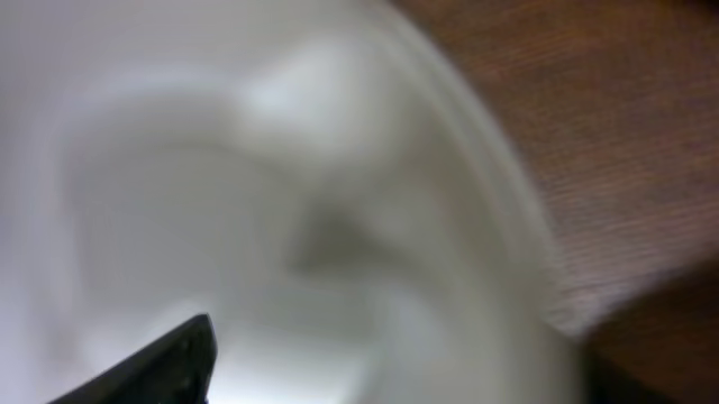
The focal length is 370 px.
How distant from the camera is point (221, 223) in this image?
0.118 metres

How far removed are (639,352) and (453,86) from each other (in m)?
0.091

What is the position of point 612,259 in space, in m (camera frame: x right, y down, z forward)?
(0.071, 0.016, 0.101)

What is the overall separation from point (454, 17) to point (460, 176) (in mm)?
46

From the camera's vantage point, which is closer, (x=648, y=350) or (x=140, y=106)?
(x=648, y=350)

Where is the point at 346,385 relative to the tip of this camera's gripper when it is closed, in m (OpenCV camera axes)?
(-0.003, 0.023, 0.019)

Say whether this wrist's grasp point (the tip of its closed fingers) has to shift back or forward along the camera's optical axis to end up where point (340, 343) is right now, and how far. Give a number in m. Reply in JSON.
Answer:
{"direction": "forward", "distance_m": 0.019}

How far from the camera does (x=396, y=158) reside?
0.358 ft

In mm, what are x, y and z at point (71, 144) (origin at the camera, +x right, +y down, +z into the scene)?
(-100, -20, 126)

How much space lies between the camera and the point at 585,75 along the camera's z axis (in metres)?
0.100

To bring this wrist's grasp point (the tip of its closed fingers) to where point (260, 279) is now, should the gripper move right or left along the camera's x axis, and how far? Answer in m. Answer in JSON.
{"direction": "left", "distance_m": 0.031}

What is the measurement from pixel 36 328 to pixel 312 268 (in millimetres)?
105

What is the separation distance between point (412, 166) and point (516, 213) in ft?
0.106

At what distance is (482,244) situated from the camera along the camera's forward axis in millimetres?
106

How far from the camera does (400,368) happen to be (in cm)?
11.1

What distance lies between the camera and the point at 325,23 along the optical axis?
0.365ft

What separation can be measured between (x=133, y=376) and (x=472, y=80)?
0.106m

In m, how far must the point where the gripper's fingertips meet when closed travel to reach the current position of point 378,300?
0.018

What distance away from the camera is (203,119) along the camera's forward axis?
0.388ft

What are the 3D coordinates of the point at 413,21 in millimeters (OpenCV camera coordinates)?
(17, -53, 107)

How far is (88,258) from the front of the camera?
12.6 centimetres

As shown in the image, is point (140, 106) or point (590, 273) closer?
point (590, 273)

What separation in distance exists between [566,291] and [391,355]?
54 millimetres

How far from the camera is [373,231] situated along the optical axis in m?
0.111
